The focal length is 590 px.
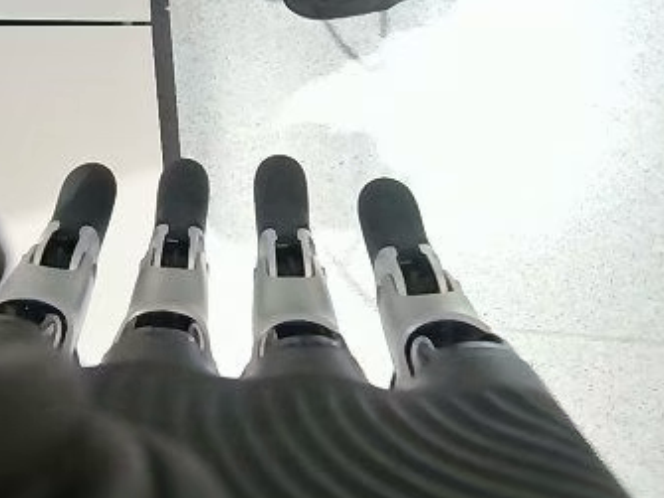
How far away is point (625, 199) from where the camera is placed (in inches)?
22.11

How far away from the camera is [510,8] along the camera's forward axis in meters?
0.526

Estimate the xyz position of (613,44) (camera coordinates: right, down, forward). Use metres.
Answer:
(0.217, -0.164, 0.524)

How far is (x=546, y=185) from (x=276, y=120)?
9.53 inches

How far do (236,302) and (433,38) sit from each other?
33.1 centimetres

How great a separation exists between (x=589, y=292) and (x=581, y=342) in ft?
0.156

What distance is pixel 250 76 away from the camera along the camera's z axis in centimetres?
57.2

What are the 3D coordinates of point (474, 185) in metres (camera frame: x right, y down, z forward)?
(0.124, -0.059, 0.579)

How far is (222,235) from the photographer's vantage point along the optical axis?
2.076 feet

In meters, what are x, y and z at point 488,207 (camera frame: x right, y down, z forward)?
(0.136, -0.040, 0.583)

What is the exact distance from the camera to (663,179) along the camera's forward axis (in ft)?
1.809

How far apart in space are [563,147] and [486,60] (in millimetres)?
97

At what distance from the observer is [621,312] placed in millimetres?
594

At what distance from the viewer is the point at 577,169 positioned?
56.0 cm

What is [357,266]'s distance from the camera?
62.4 centimetres

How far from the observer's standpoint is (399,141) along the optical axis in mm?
576
